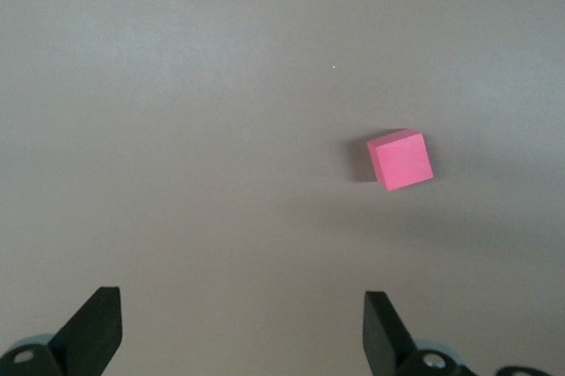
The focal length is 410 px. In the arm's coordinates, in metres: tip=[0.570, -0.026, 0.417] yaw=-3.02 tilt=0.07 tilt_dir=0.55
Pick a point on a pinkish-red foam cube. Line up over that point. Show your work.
Pinkish-red foam cube: pixel (399, 153)
Spot straight below the gripper: (279, 167)
Error right in the picture ≈ 0.151 m
Error up in the picture ≈ 0.024 m
Picture right, in the arm's axes = (cos(yaw), sin(yaw)) = (cos(-3.02), sin(-3.02)) = (-0.993, -0.121)
Picture up, in the arm's axes = (-sin(yaw), cos(yaw)) = (0.121, -0.993)
Move = error right × picture right + error up × picture up = 0.151 × (-0.993, -0.121) + 0.024 × (0.121, -0.993) = (-0.147, -0.042) m
Goal = tip + move = (0.570, -0.026) + (-0.147, -0.042) = (0.423, -0.068) m
Distance to move = √((-0.147)² + (-0.042)²) = 0.153 m
Lined up to begin with (within 0.02 m)? 0.153 ≥ 0.02, so no
